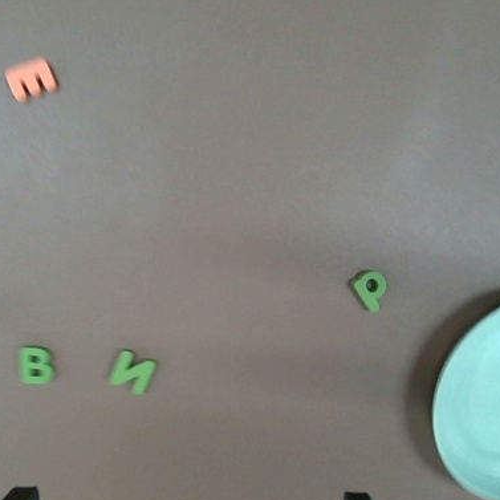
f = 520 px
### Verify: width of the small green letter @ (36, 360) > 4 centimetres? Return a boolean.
false

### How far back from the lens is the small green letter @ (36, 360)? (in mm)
441 millimetres or so.

